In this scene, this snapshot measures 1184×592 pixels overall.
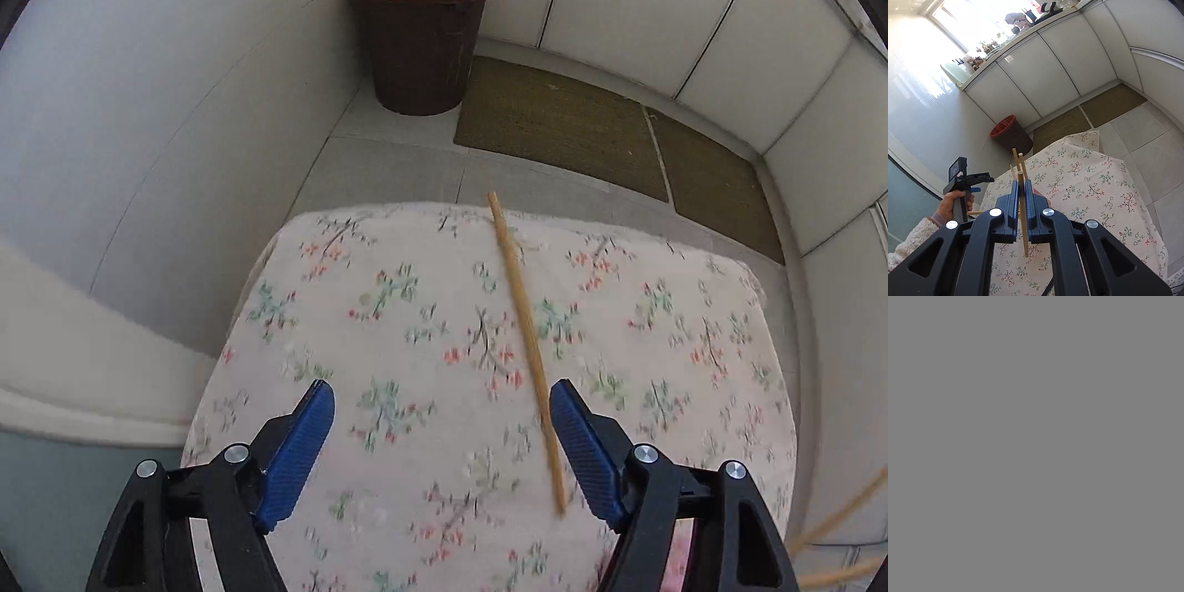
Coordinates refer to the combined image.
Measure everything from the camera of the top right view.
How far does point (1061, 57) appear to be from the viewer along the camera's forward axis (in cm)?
90.7

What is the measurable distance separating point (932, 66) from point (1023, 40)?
2.614 ft

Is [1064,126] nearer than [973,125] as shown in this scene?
No

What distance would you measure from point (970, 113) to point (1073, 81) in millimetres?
900

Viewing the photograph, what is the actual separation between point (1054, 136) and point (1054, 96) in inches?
13.67

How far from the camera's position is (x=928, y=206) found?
412mm

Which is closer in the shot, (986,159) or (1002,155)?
(986,159)

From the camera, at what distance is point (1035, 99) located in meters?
1.154

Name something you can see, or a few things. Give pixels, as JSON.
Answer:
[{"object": "chopstick", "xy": [1023, 232]}]

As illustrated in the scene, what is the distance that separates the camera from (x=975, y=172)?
86.0cm

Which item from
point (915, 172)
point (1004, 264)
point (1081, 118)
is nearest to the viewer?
point (1004, 264)

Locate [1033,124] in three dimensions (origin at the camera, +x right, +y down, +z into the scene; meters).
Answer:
(-0.024, -0.221, 1.330)

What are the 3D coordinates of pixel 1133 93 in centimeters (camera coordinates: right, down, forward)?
(78.6, -42.8, 85.3)

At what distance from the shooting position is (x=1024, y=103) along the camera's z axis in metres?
1.179

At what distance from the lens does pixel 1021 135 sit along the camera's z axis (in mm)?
1119

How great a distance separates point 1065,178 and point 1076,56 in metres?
0.949

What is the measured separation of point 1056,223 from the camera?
0.217ft

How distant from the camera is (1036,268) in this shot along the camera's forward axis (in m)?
0.274
